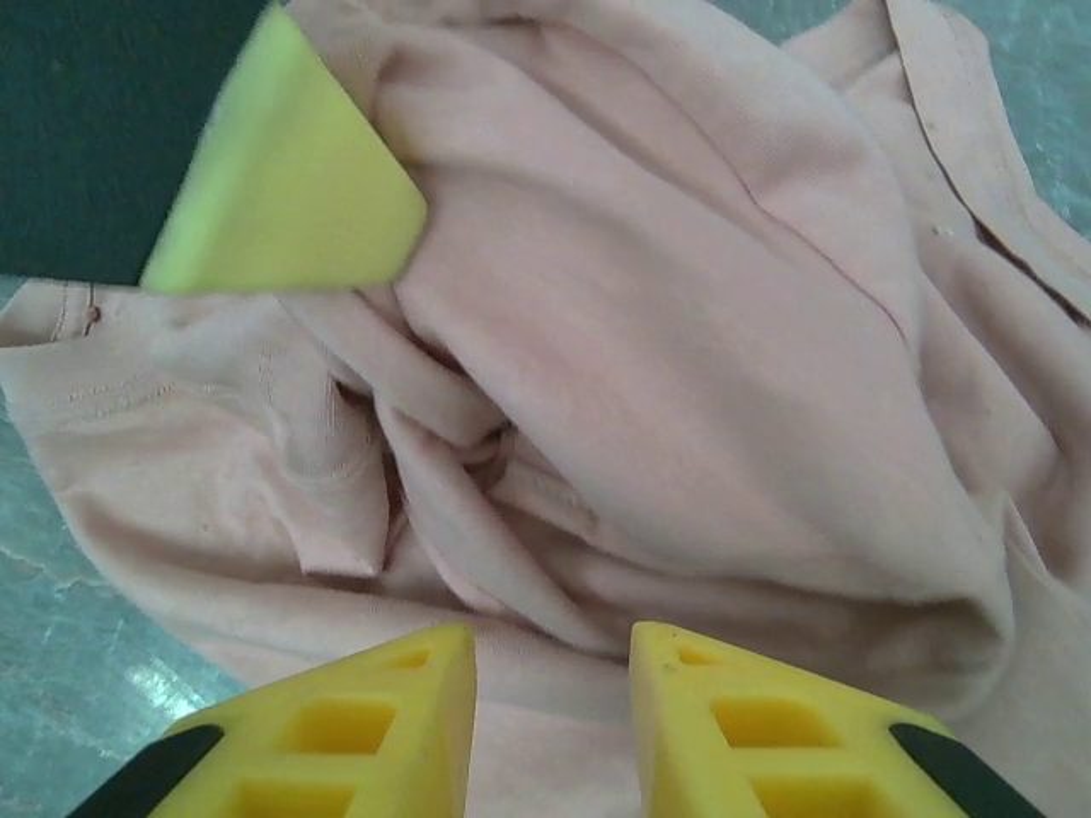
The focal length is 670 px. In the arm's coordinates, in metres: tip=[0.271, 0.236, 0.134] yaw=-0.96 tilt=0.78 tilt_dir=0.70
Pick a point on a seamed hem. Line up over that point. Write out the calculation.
Seamed hem: pixel (955, 121)
Where the gripper would land: (580, 643)
Gap right in the image ~ 0.134 m
Gap up in the image ~ 0.172 m
Image right, in the arm's axes = (cos(yaw), sin(yaw)) = (cos(-0.96), sin(-0.96)) = (0.574, -0.819)
Image up, in the arm's axes = (-sin(yaw), cos(yaw)) = (0.819, 0.574)
Move = gap right * image right + gap up * image up = 0.134 * (0.574, -0.819) + 0.172 * (0.819, 0.574) = (0.218, -0.011) m
Goal = tip + move = (0.271, 0.236) + (0.218, -0.011) = (0.489, 0.225) m
Length of the move = sqrt(0.218**2 + (-0.011)**2) = 0.218 m
Lined up before the move (within 0.02 m)? 0.218 >= 0.02, so no
